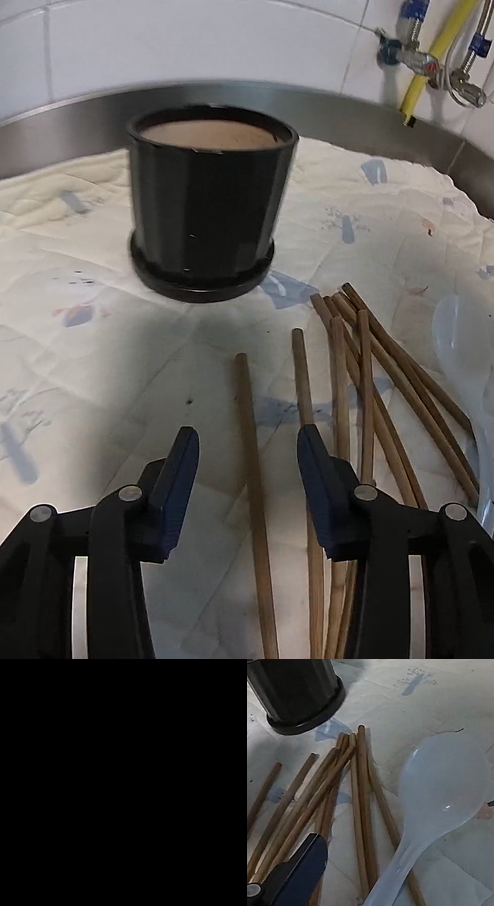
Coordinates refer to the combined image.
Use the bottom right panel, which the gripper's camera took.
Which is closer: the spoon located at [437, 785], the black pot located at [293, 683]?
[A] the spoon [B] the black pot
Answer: [A] the spoon
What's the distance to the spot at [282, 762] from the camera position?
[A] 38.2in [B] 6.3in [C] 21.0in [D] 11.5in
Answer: [D] 11.5in
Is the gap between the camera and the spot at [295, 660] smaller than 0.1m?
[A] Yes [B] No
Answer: [B] No
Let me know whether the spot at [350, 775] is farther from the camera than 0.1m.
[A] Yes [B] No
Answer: [A] Yes
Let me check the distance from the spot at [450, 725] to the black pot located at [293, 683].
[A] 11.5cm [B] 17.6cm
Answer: [B] 17.6cm
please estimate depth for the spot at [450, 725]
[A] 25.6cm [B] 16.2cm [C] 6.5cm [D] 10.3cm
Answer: [A] 25.6cm
